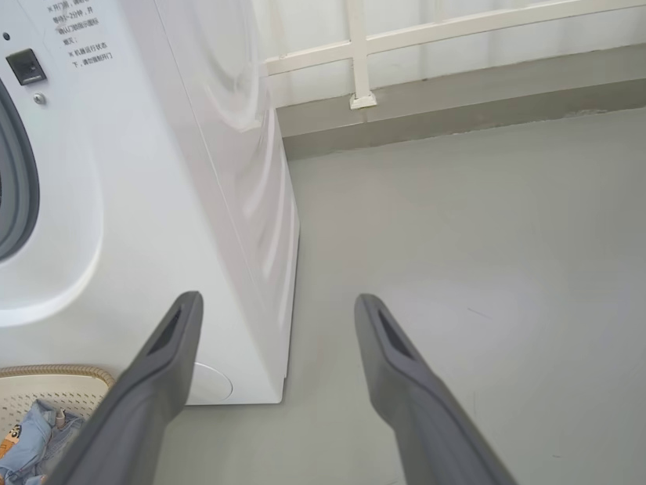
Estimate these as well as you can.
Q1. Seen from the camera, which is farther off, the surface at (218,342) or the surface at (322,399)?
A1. surface at (322,399)

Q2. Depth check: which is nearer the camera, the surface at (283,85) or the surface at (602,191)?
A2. surface at (602,191)

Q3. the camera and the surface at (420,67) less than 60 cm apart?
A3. No

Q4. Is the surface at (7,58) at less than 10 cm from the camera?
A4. No

